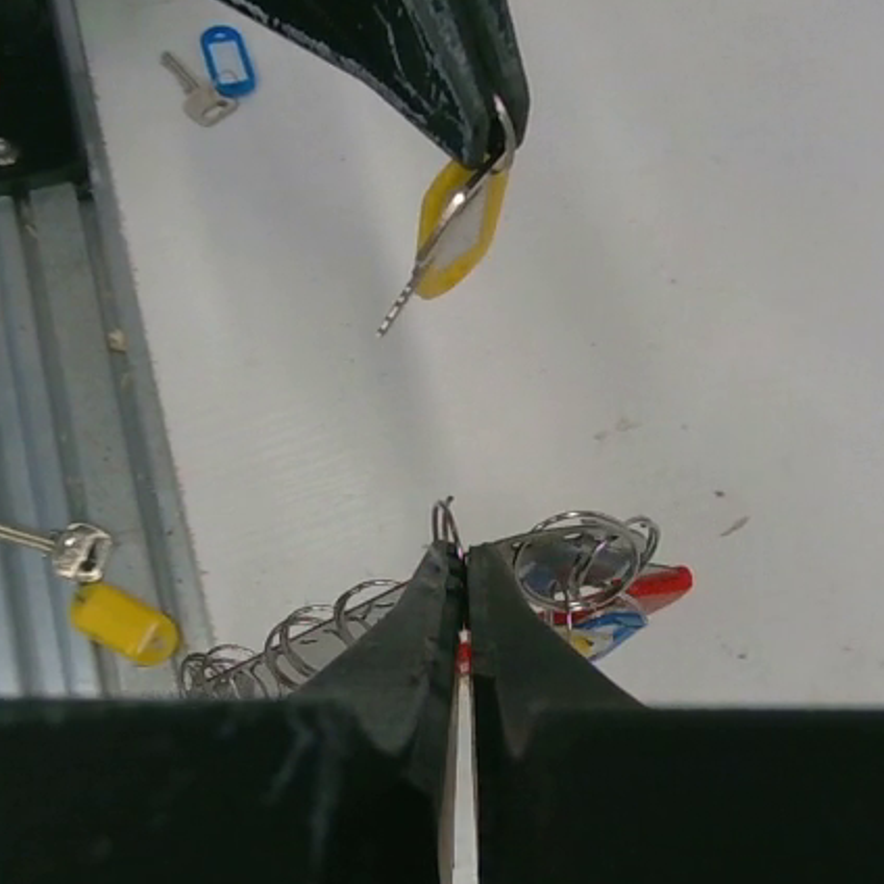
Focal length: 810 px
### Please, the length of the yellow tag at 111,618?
Approximately 0.047 m.

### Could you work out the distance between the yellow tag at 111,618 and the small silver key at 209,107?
Straight line: 0.262 m.

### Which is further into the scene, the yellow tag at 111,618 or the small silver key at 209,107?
Looks like the small silver key.

